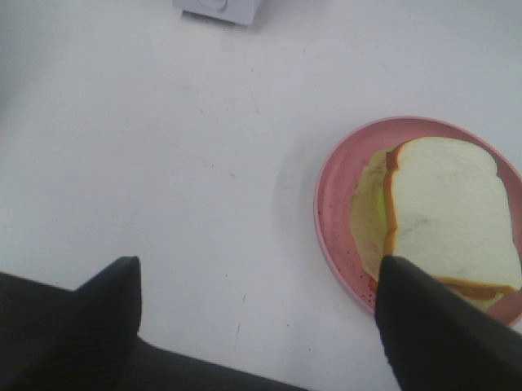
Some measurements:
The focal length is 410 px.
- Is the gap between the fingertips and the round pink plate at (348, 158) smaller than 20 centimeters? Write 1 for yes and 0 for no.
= 0
